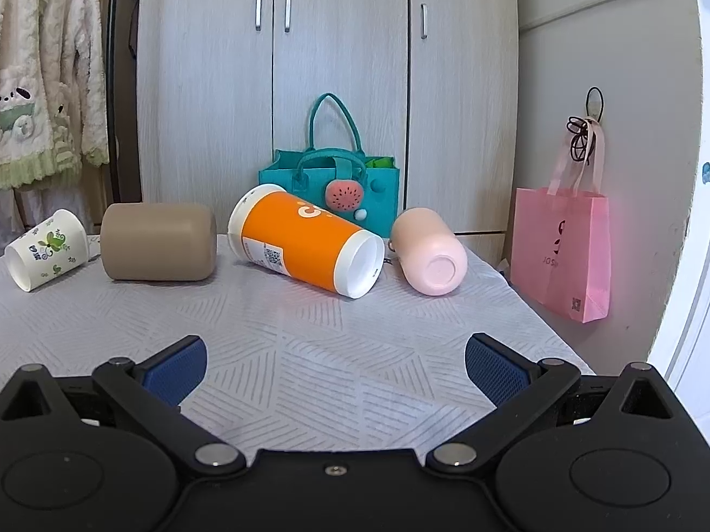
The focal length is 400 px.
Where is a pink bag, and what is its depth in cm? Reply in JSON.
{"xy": [562, 249], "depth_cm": 77.9}
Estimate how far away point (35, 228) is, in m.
0.330
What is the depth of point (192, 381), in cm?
11.4
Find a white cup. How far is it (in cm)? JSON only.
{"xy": [51, 249], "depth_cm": 32.9}
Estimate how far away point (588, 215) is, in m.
0.671
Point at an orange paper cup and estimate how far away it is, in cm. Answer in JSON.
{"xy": [276, 230], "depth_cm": 36.1}
